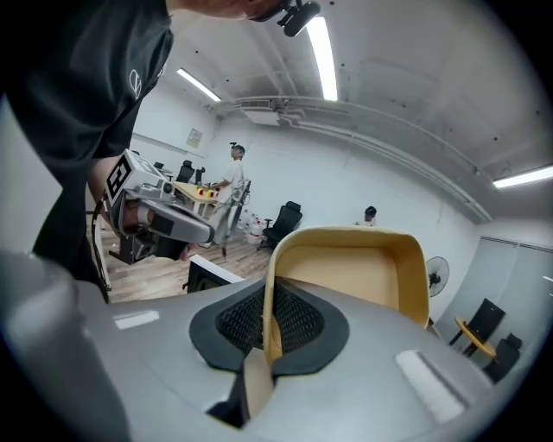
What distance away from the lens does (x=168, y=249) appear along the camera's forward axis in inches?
7.10

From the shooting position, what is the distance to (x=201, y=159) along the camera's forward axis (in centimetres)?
439.4

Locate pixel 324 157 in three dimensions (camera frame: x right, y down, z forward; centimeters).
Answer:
(112.8, -141.0, 279.9)

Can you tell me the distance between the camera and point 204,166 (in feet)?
14.611

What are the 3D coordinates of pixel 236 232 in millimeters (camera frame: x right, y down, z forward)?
(-1026, 391, 3235)

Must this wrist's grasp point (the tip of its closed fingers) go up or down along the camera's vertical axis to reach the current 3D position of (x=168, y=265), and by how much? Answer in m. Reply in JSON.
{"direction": "down", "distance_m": 0.526}

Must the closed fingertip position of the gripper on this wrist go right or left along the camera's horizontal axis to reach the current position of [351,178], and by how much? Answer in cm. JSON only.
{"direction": "right", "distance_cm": 165.3}

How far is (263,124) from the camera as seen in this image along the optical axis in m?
3.435

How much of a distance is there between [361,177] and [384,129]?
1291mm

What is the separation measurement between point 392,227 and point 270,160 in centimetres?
338.0

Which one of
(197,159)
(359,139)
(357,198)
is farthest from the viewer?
(197,159)

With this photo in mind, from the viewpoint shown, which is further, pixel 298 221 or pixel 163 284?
pixel 298 221

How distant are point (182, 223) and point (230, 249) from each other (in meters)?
2.501

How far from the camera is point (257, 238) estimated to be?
3010mm

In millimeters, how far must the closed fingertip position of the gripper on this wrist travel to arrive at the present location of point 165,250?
196

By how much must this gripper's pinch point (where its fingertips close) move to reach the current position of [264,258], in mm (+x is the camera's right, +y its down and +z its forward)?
(-231, 794, 2491)

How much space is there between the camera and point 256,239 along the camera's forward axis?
300.1cm

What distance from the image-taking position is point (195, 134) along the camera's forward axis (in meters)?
3.743

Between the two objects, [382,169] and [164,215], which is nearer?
[164,215]

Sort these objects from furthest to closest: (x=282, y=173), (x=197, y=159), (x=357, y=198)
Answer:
(x=197, y=159) → (x=282, y=173) → (x=357, y=198)

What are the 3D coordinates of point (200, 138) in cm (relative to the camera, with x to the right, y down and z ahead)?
(-280.0, -289.9, 394.2)

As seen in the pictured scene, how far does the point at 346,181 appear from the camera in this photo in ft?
8.581

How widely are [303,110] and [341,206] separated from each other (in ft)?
7.652

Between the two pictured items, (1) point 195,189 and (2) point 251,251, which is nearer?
(1) point 195,189

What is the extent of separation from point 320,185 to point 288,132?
1727 millimetres

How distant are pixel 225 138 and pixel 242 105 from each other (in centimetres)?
171.0

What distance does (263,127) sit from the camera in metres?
3.446
